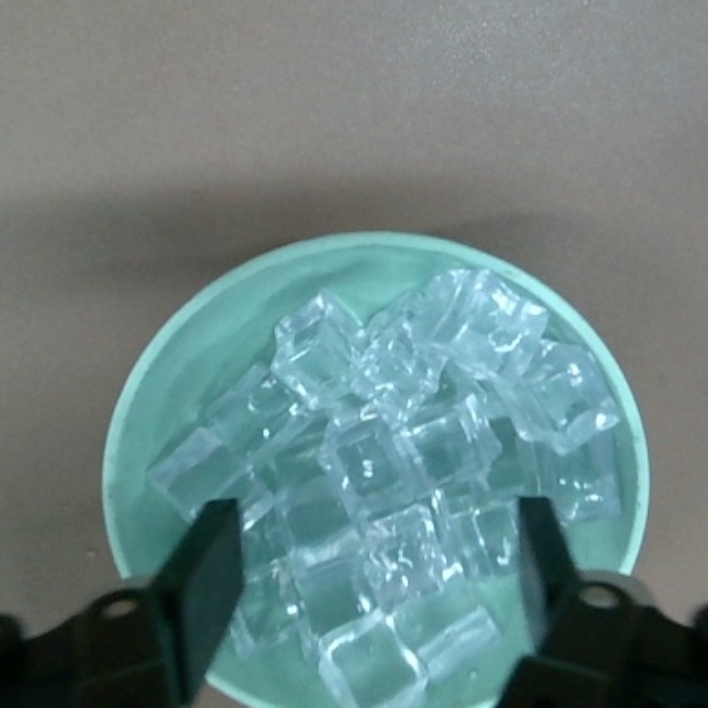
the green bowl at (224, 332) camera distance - 175 mm.
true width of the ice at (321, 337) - 25 mm.
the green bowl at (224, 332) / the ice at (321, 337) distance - 24 mm.
